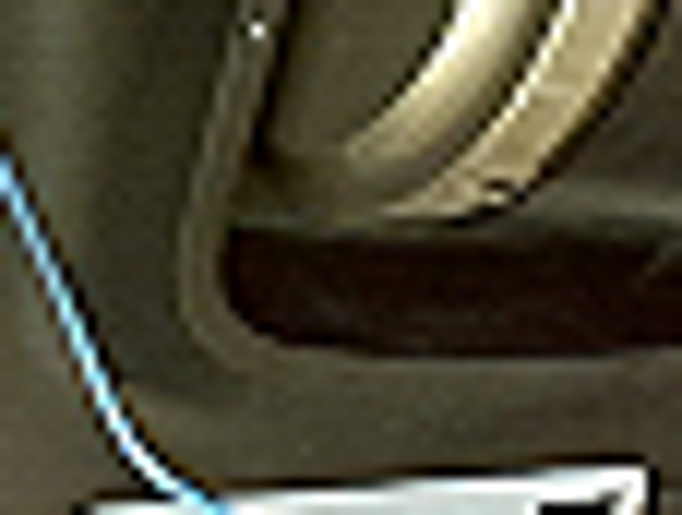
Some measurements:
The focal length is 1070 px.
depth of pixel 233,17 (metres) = 0.22
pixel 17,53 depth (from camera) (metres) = 0.23
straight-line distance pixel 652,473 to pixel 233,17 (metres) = 0.26
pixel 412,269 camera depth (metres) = 0.33
